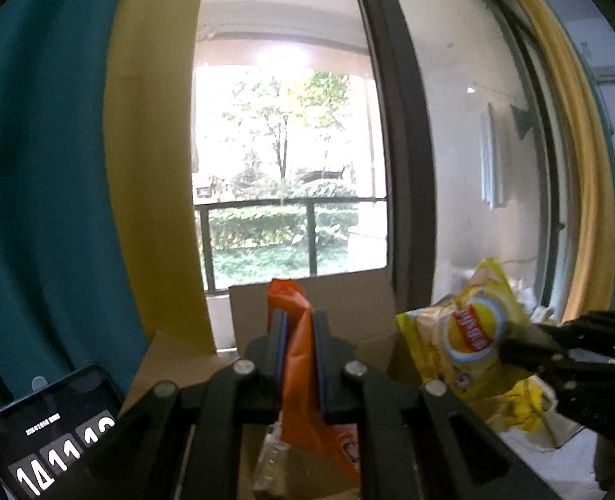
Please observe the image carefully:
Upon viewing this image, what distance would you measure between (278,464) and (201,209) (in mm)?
1658

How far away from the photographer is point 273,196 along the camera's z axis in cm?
179.1

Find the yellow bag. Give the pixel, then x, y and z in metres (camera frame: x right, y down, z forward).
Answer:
(467, 340), at (0.116, 0.064, 0.152)

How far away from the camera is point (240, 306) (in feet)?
1.166

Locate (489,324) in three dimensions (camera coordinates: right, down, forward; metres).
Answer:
(0.130, 0.052, 0.145)

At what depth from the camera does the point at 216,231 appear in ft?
5.515

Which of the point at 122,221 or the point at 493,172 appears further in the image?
the point at 493,172

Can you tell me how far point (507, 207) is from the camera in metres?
1.369

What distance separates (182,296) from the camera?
268 millimetres

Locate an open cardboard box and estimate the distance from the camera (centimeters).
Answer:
(341,302), 39.2 centimeters

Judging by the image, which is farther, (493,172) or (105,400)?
(493,172)

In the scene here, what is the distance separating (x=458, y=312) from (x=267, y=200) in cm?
170.2

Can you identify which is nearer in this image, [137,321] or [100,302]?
[100,302]

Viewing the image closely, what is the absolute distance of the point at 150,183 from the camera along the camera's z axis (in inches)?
8.32

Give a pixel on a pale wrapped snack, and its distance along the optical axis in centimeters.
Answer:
(270, 466), 16.3 centimeters

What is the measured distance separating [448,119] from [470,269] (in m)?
1.245

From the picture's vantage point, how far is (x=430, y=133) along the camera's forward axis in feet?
1.267

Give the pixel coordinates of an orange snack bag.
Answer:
(299, 361)

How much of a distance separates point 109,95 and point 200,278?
8.80 inches

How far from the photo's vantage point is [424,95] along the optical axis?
37.6 cm

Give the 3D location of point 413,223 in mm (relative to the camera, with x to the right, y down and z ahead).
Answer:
(178, -45, 404)
